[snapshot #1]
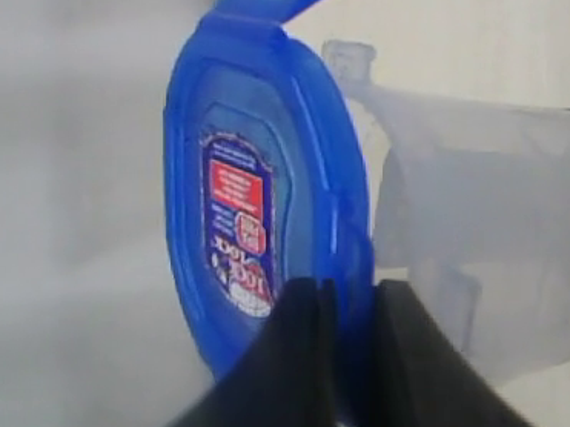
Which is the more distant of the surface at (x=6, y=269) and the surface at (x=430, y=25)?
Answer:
surface at (x=6, y=269)
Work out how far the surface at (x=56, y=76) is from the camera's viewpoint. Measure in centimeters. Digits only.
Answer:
47.7
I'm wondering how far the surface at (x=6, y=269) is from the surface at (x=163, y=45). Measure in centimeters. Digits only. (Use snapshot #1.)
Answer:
17.3
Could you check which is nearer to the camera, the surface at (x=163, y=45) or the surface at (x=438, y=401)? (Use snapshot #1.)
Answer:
surface at (x=438, y=401)
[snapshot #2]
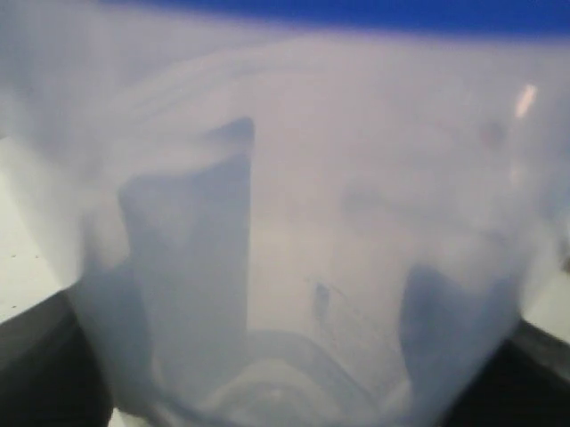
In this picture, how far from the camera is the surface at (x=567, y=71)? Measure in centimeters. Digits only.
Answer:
26.4
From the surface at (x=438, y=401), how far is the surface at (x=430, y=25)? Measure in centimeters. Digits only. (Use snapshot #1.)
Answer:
30.9
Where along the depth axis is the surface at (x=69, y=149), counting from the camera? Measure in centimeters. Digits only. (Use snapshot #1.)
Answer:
48.2
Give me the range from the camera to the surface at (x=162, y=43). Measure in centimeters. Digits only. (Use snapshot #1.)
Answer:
51.5
